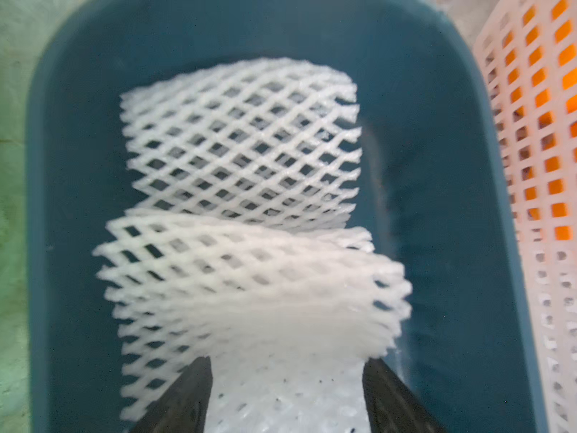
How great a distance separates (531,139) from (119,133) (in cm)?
20.1

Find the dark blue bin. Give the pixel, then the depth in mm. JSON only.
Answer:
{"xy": [64, 188], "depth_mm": 80}

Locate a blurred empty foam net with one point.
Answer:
[251, 293]

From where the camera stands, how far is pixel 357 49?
10.8 centimetres

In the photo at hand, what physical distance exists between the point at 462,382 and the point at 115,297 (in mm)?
154

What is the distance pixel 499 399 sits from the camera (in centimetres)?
9.1

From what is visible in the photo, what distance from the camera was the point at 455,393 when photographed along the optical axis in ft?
0.364

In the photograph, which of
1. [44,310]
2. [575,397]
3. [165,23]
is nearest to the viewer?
[44,310]

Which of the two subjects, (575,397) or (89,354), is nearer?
(89,354)

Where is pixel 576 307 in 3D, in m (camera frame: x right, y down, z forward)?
(0.134, 0.040, 0.110)

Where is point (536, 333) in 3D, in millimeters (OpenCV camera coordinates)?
(136, 60, 129)

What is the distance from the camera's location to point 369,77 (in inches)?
4.65

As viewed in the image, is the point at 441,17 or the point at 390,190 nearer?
the point at 441,17

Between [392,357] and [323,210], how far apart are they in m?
0.092

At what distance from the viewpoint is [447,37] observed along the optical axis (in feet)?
0.311

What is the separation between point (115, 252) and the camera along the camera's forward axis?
0.308 ft

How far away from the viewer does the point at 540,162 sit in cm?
12.3

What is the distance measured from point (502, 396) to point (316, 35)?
6.01 inches

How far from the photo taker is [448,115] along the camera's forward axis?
10.4cm
